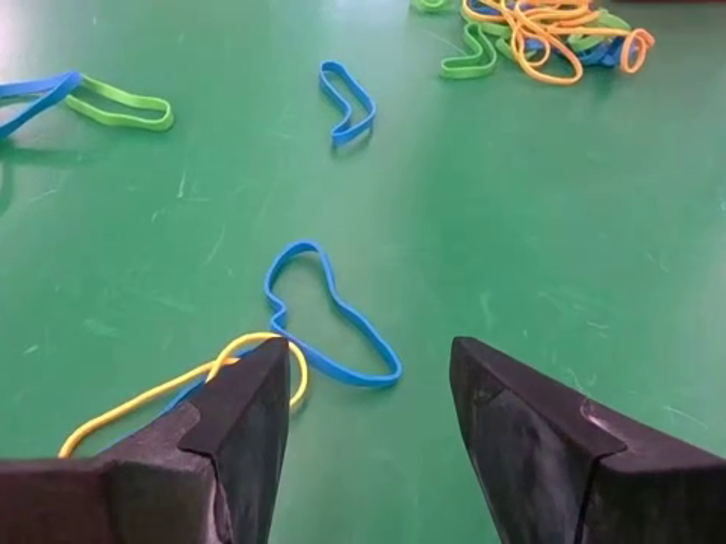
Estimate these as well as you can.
Check: the spot at (165, 209) nearer than 520 millimeters to camera? Write 1 for yes and 0 for no.

1

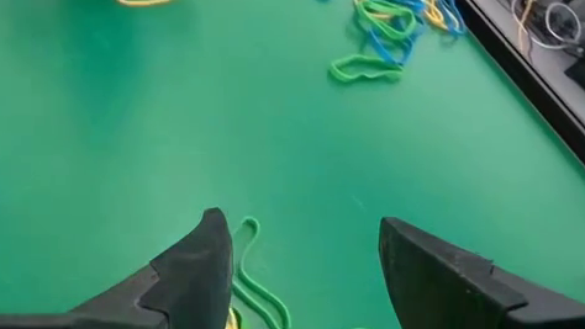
Check: the spot at (221, 101) nearer than 380 millimeters to camera? Write 1 for yes and 0 for no.

1

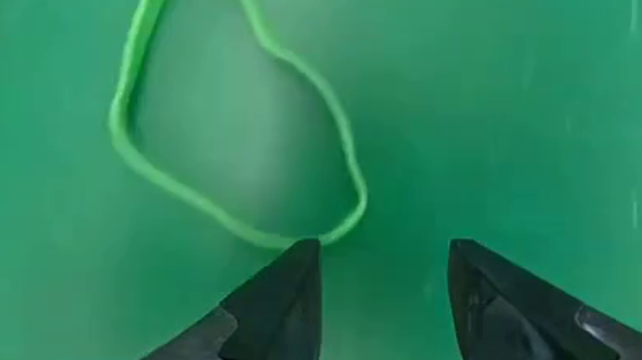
Check: the spot at (397, 176) nearer than 55 millimeters to camera? Write 1 for yes and 0 for no.

0

